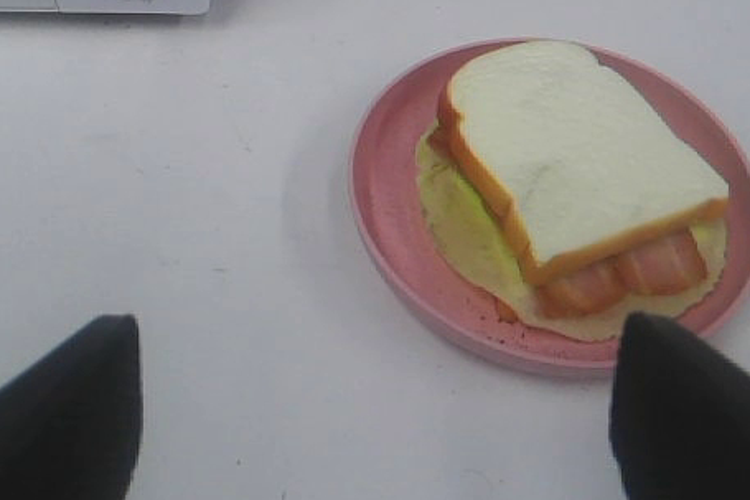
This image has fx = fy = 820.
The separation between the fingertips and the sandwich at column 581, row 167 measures twenty-nine centimetres.
